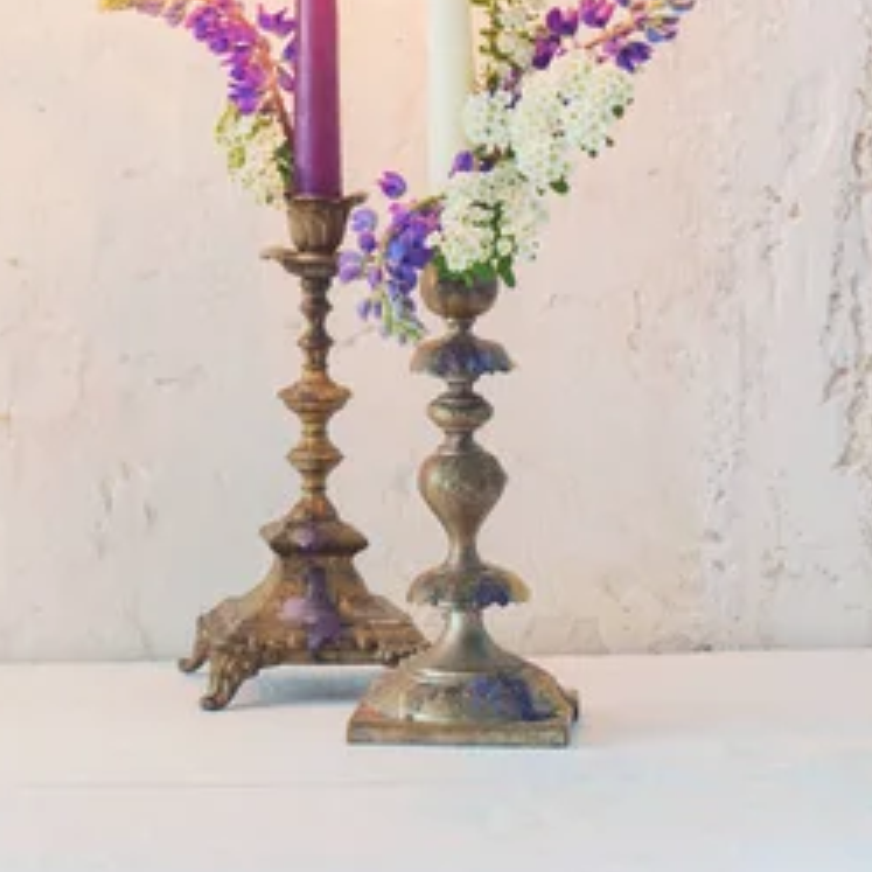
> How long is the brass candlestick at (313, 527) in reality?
Roughly 0.21 m
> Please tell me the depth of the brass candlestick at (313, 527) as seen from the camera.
Roughly 1.98 m
